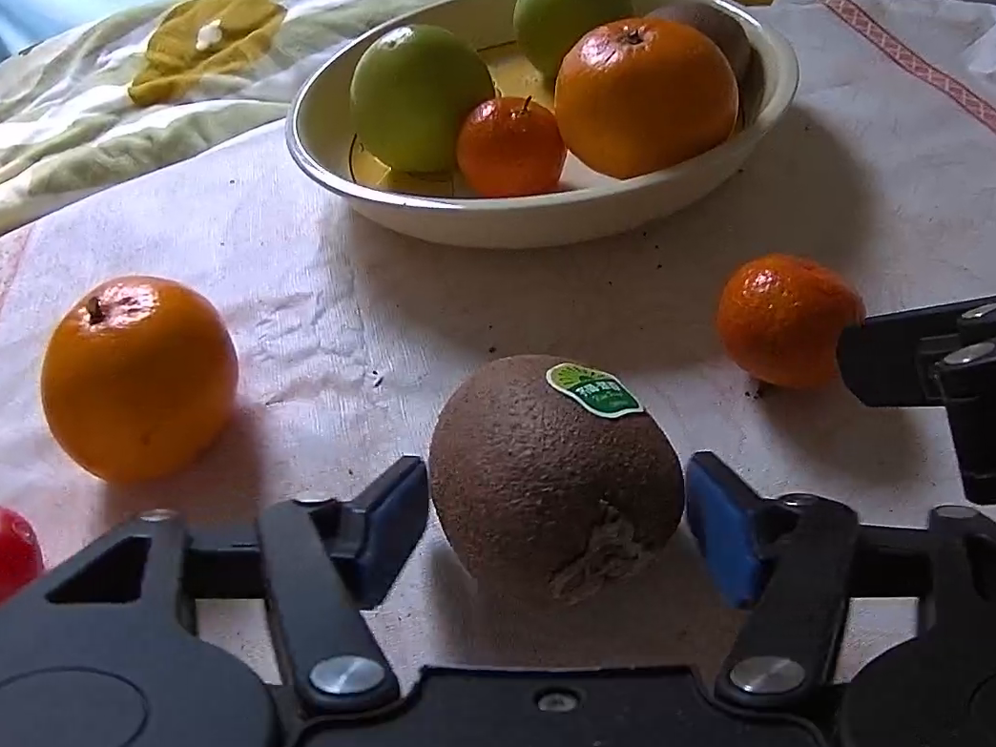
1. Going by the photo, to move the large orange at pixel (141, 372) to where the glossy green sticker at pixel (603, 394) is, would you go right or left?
right
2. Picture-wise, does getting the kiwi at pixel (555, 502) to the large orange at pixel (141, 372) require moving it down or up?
up
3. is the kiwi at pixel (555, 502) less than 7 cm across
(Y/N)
Y
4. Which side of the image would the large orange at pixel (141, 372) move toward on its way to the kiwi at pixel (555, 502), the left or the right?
right
